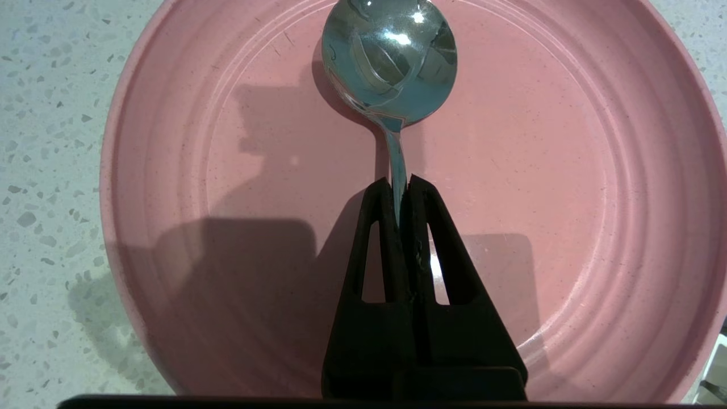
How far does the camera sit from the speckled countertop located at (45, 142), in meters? 0.129 m
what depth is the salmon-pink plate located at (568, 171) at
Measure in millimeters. 139 mm
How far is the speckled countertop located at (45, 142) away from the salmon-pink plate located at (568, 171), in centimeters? 18.9 cm
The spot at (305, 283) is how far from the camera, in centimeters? 12.7 cm
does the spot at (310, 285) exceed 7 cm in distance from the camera yes
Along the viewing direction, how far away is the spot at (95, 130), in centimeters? 13.1 cm
